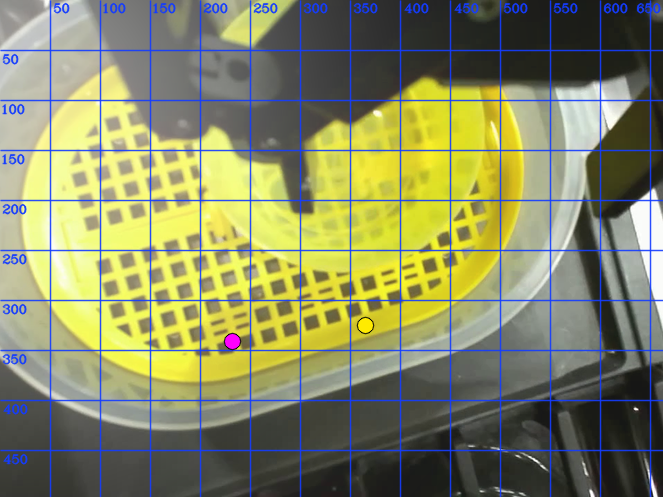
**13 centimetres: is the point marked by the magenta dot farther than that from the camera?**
yes

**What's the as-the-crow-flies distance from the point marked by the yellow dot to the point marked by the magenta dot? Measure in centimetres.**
approximately 7.0 centimetres

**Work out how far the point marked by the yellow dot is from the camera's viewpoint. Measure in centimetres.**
approximately 26.9 centimetres

